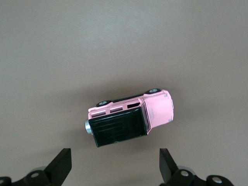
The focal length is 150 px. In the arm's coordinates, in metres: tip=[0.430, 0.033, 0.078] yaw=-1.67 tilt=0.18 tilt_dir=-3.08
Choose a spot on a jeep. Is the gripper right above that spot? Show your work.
Jeep: pixel (157, 110)
Spot straight below the gripper: (116, 133)
Gap right in the picture ≈ 0.059 m
Gap up in the picture ≈ 0.023 m
Picture right, in the arm's axes = (cos(yaw), sin(yaw)) = (cos(-1.67), sin(-1.67)) = (-0.099, -0.995)
Picture up, in the arm's axes = (-sin(yaw), cos(yaw)) = (0.995, -0.099)
Move = gap right × picture right + gap up × picture up = 0.059 × (-0.099, -0.995) + 0.023 × (0.995, -0.099) = (0.017, -0.061) m
Target = tip + move = (0.430, 0.033) + (0.017, -0.061) = (0.447, -0.028) m
Length of the move = √(0.017² + (-0.061)²) = 0.063 m
Lined up (within 0.02 m)? 0.063 ≥ 0.02, so no
